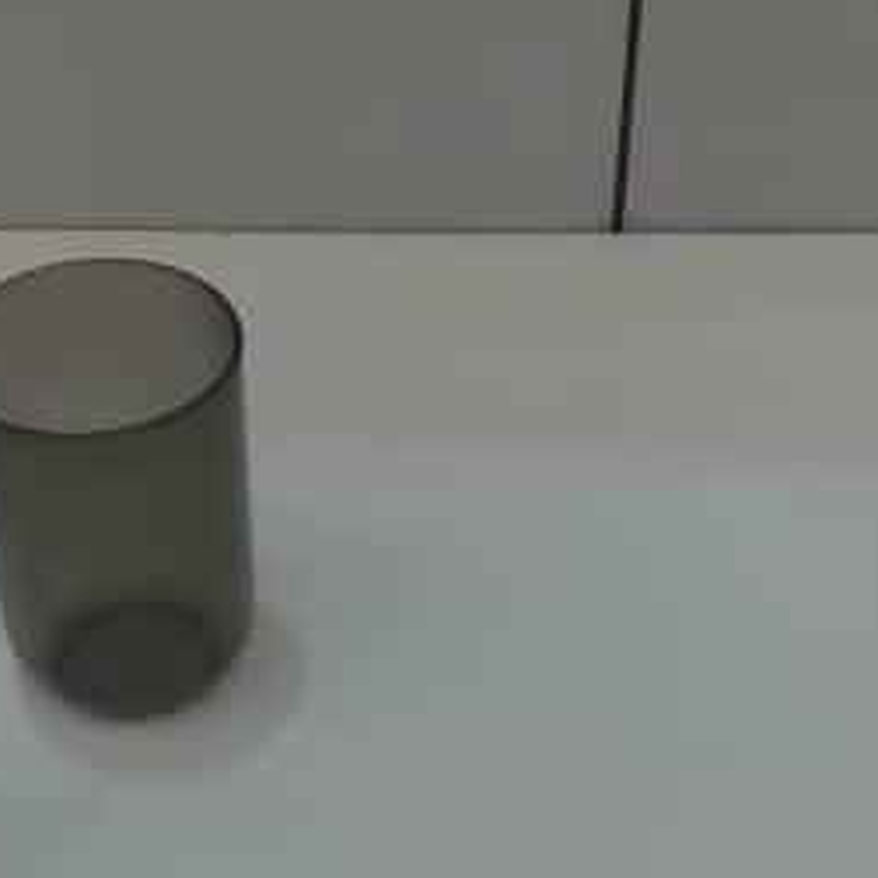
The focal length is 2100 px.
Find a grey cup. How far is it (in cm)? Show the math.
Location: (89, 372)
Endpoints: (86, 260), (110, 714)
Apparent size = sqrt((110 - 86)**2 + (714 - 260)**2) = 455 px
Real size ~ 11.1 cm
Distance = focal length * real size / apparent size = 2100 * 11.1 / 455 = 51.2 cm
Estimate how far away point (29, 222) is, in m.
0.717
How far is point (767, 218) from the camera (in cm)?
69.9
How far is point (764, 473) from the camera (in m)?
0.599
